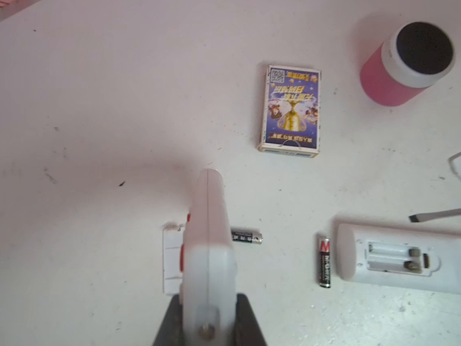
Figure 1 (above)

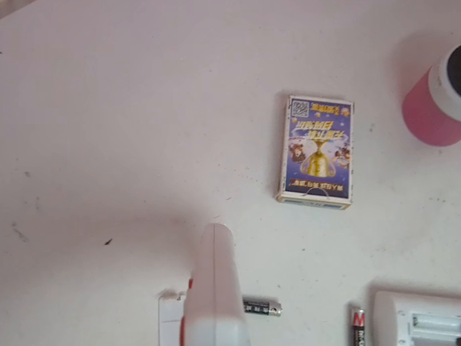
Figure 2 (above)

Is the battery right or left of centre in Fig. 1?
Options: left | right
right
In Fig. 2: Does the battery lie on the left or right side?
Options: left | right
right
